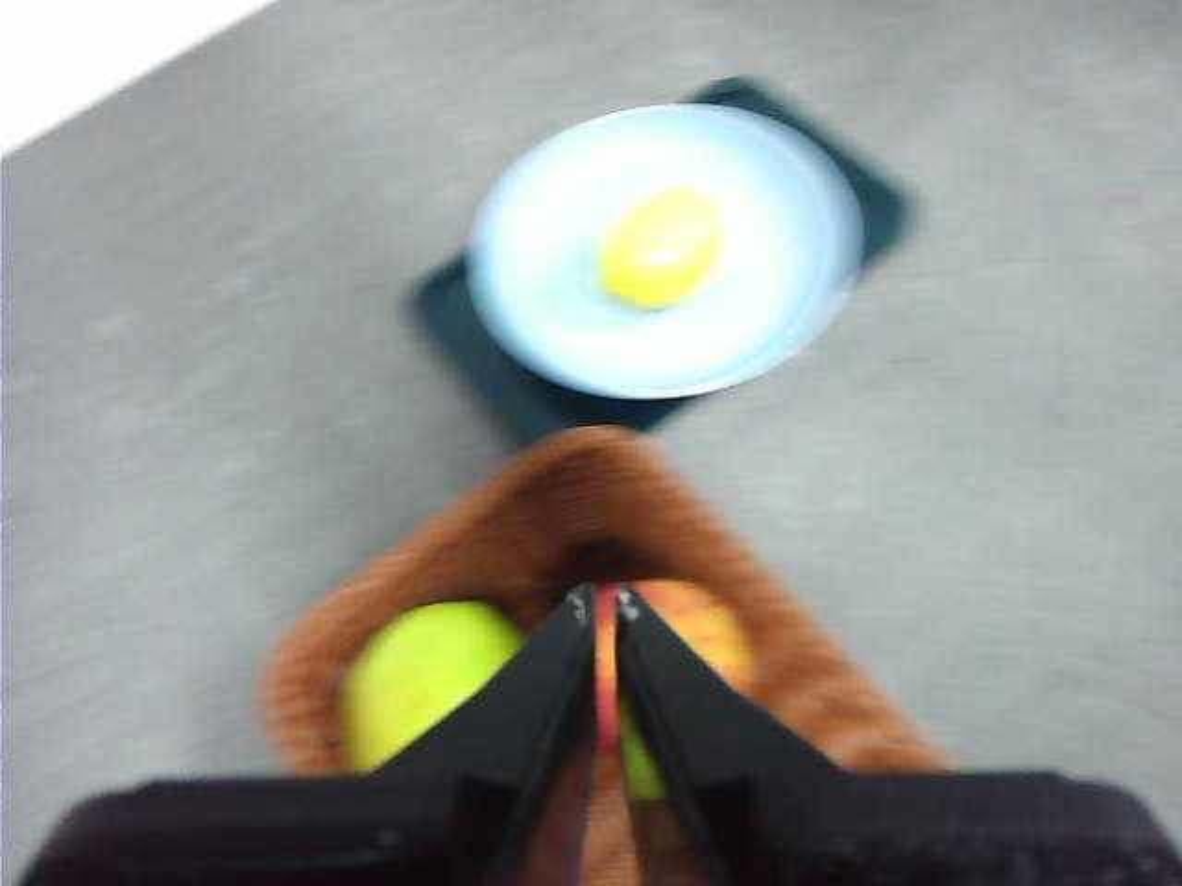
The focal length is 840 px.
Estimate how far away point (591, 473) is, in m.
0.389
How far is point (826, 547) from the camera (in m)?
0.411
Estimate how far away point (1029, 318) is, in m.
0.453
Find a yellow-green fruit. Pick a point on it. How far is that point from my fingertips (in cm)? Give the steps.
Where the fingertips would meet: pixel (604, 613), depth ≈ 13.3 cm
Yellow-green fruit: pixel (440, 650), depth ≈ 33.1 cm
Forward = object depth - fingertip depth = 33.1 - 13.3 = 19.8 cm
Right of the fingertips ≈ -6.5 cm
Down from the fingertips ≈ 5.5 cm
Distance = √(forward² + right² + down²) = √(19.8² + (-6.5)² + 5.5²) = 21.6 cm
